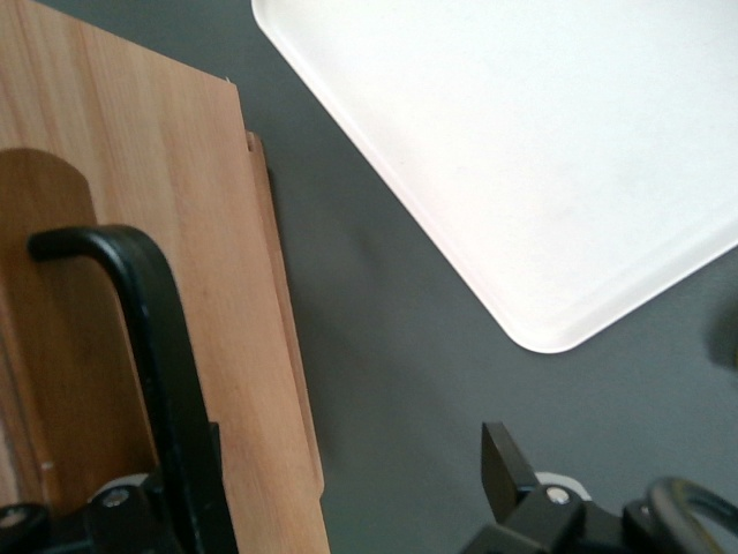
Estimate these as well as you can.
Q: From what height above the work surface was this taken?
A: 13.7 inches.
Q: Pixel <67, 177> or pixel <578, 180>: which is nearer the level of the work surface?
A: Pixel <578, 180>.
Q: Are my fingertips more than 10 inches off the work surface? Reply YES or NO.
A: NO.
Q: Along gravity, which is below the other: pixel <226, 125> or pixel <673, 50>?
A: Pixel <673, 50>.
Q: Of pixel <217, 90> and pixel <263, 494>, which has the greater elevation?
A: Pixel <263, 494>.
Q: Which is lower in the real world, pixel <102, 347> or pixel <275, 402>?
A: Pixel <275, 402>.
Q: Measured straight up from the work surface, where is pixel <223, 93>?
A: 6.1 inches.
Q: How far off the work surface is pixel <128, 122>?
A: 8.7 inches.
